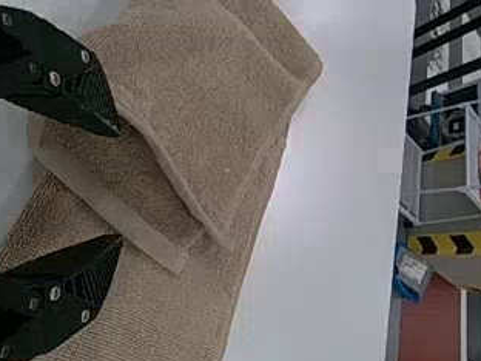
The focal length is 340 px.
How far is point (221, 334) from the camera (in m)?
0.248
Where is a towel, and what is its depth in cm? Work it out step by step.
Location: (211, 64)
Edges: (35, 148), (258, 225)
Size in pixels = √((258 - 35)² + (225 - 148)²) = 236 px
Real size ≈ 17.4 cm
Distance = focal length × real size / size in pixels = 340 × 17.4 / 236 = 25.1 cm
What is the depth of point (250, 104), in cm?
29.6
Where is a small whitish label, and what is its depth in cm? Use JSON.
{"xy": [412, 267], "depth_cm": 189.1}
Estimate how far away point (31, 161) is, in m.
0.203
